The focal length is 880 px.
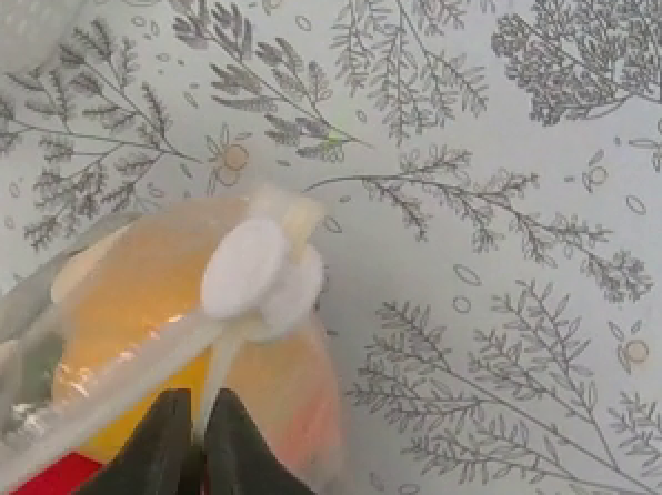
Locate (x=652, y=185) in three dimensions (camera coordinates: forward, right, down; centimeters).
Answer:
(33.0, 11.2, -2.2)

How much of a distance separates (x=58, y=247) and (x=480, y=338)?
18.5cm

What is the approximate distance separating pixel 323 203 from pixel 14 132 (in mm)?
151

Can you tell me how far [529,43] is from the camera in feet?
1.132

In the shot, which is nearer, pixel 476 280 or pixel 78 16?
pixel 476 280

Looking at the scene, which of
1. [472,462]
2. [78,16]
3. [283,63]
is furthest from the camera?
[78,16]

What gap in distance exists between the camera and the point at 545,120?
34.1 cm

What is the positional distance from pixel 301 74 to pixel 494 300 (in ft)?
0.392

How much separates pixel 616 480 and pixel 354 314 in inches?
4.35

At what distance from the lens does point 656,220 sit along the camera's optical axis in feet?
1.076

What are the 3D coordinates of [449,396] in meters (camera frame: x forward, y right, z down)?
(0.335, 0.044, 0.056)

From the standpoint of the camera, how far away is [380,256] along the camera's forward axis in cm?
34.7

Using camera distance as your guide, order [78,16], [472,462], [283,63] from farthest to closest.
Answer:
[78,16], [283,63], [472,462]

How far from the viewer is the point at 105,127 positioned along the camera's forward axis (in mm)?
380

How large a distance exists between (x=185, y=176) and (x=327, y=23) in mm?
85

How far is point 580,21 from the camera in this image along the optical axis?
342 millimetres

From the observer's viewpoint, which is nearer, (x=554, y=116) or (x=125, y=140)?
(x=554, y=116)

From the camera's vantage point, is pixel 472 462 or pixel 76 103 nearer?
pixel 472 462

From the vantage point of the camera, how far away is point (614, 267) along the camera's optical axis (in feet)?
1.079

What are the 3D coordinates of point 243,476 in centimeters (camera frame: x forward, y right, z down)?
(10.1, -1.0, 2.7)

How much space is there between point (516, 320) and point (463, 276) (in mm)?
25

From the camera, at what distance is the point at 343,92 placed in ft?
1.177

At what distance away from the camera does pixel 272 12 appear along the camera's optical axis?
0.369 m
